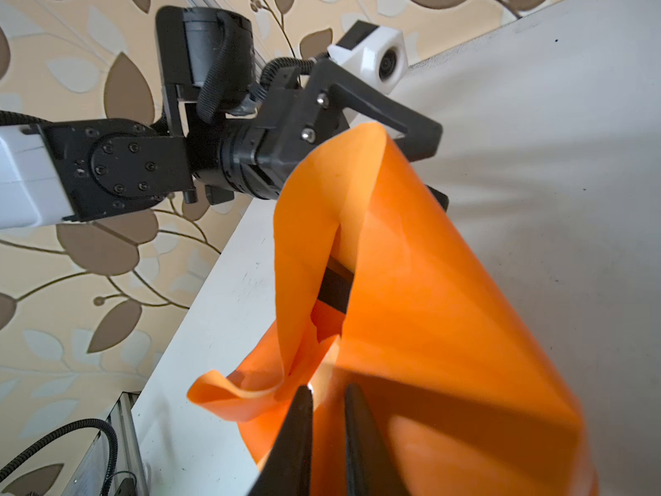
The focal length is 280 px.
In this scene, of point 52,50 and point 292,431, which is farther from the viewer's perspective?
point 52,50

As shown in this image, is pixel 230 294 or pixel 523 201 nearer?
pixel 523 201

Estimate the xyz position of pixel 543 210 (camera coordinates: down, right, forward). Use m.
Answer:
(-0.029, 0.171, 0.223)

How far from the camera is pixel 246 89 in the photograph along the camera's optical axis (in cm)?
18.1

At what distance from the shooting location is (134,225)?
21.82 inches

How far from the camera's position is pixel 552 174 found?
231mm

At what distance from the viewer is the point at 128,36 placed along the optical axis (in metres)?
0.513

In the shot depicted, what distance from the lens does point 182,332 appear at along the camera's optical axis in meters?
0.536

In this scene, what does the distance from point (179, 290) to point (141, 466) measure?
30.4 cm

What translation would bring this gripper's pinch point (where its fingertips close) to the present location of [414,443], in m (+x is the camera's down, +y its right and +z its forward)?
(0.009, 0.028, -0.008)

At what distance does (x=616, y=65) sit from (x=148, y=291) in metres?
0.758

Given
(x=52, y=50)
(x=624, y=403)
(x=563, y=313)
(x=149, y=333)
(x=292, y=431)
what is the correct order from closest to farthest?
(x=292, y=431) → (x=624, y=403) → (x=563, y=313) → (x=52, y=50) → (x=149, y=333)

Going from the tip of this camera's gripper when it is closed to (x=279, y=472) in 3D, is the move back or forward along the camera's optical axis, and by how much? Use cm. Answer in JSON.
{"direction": "back", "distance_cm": 3.5}

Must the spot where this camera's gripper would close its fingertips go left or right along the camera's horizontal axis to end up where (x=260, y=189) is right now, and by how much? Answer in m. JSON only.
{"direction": "left", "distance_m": 0.043}

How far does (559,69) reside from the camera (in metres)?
0.276

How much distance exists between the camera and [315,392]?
0.097 meters

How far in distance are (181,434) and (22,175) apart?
0.365m

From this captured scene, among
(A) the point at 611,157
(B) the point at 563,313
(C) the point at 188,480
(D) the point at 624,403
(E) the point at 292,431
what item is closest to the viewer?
(E) the point at 292,431

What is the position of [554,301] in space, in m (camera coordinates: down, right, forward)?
(0.034, 0.153, 0.191)

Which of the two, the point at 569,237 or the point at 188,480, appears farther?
the point at 188,480

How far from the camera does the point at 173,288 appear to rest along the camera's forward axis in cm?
61.4

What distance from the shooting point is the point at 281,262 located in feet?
0.413

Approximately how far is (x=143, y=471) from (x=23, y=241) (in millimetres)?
396

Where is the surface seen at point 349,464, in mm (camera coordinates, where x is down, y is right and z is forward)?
(55, 5, 76)

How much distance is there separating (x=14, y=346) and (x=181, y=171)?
543mm

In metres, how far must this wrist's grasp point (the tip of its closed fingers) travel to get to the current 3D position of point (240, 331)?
0.352

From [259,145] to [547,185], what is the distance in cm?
23.2
